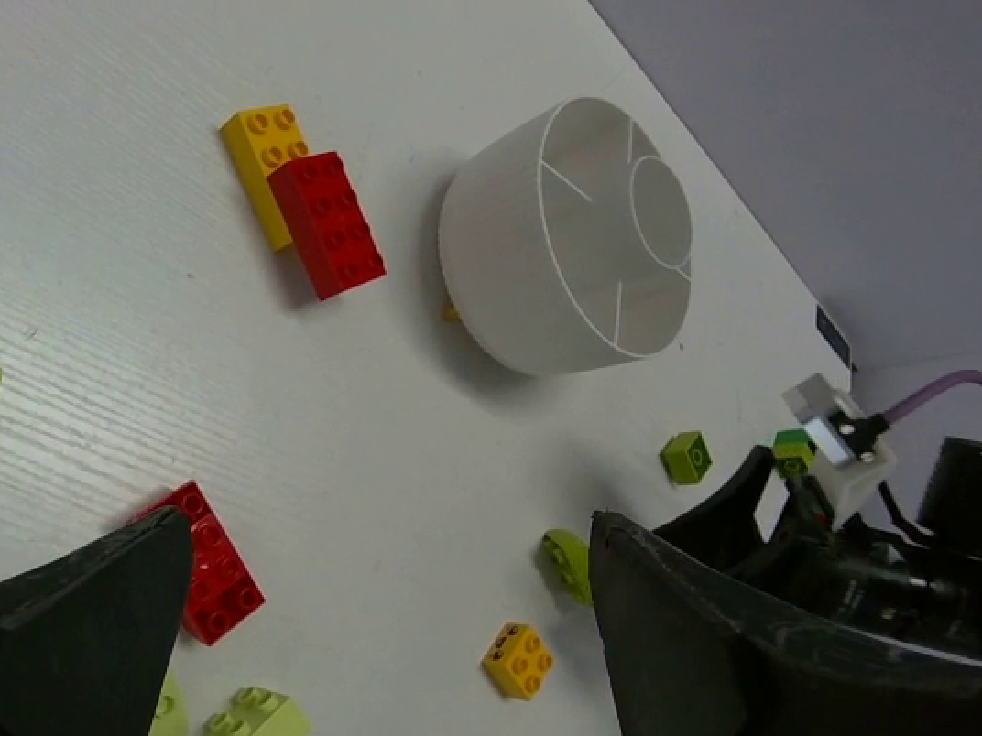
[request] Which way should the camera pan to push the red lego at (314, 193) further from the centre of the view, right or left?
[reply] right
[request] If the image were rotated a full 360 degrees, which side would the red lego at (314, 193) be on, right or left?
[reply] left
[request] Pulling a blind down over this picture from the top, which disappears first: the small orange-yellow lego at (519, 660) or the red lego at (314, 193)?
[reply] the red lego
